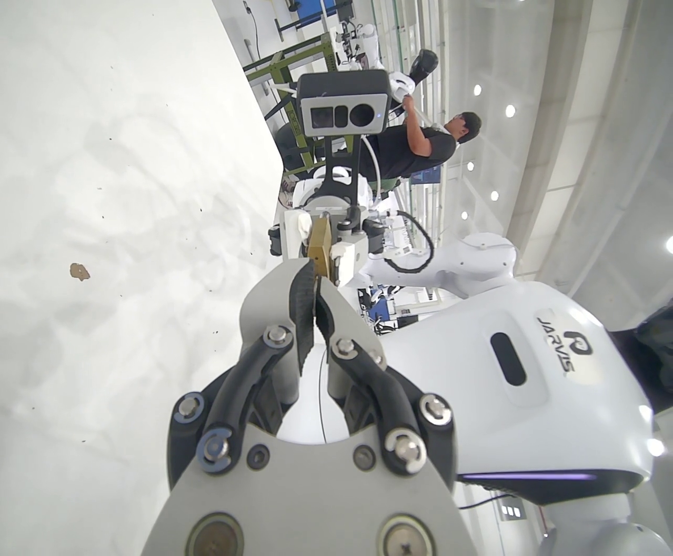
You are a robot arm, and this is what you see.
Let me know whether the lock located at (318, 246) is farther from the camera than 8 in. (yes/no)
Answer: no
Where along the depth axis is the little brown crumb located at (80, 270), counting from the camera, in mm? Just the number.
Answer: 162
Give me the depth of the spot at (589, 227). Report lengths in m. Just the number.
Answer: 3.300
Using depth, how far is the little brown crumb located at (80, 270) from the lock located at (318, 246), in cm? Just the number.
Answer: 17.8
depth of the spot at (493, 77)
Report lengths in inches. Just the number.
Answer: 150.4
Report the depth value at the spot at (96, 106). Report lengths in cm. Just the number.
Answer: 18.8
